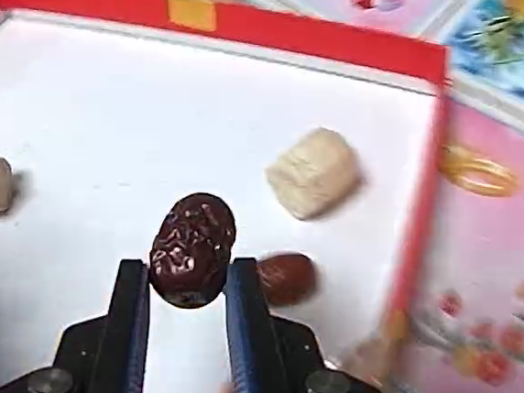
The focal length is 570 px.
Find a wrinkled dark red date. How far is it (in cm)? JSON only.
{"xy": [191, 249], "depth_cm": 11.9}
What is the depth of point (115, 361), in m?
0.079
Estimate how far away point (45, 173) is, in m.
0.238
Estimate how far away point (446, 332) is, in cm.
16.8
